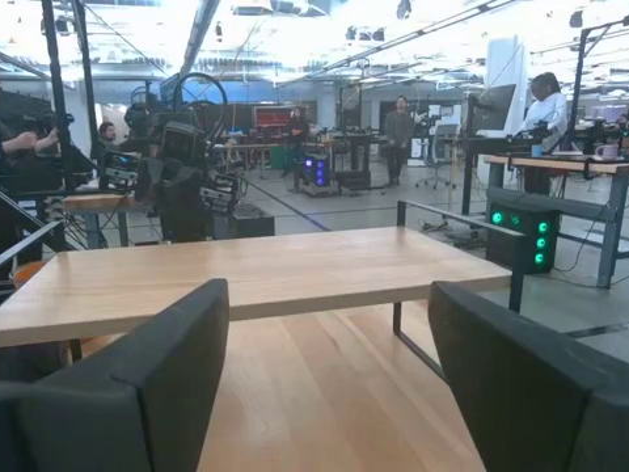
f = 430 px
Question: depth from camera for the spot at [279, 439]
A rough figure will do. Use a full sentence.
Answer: Along the camera's viewing axis, the spot at [279, 439] is 38 cm out.

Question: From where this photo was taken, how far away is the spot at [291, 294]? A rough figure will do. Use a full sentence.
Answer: Measured from the camera, the spot at [291, 294] is 33 cm away.

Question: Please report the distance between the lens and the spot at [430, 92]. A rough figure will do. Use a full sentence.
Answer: From the lens, the spot at [430, 92] is about 503 cm away.

